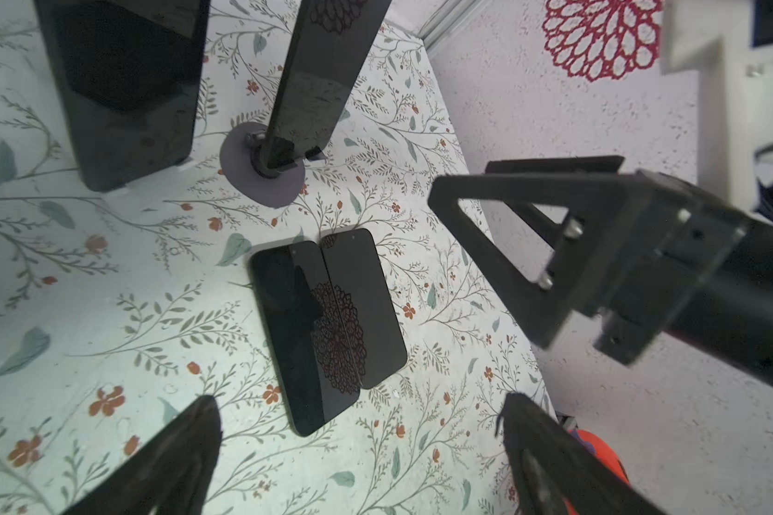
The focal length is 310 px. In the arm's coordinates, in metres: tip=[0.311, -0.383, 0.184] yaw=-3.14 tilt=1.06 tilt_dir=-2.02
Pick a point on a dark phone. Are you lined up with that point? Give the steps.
Dark phone: pixel (124, 14)
Going straight down, the gripper lands at: (206, 400)
Error right in the picture ≈ -0.095 m
Error up in the picture ≈ 0.148 m
Picture right, in the arm's axes = (cos(yaw), sin(yaw)) = (cos(-3.14), sin(-3.14)) = (-1.000, -0.002)
Picture up, in the arm's axes = (-sin(yaw), cos(yaw)) = (0.002, -1.000)
Move = error right * picture right + error up * picture up = -0.095 * (-1.000, -0.002) + 0.148 * (0.002, -1.000) = (0.095, -0.148) m
Goal = tip + move = (0.311, -0.383) + (0.095, -0.148) = (0.406, -0.531) m
Length of the move = sqrt(0.095^2 + (-0.148)^2) = 0.176 m
Lined up (within 0.02 m)? 0.176 >= 0.02, so no
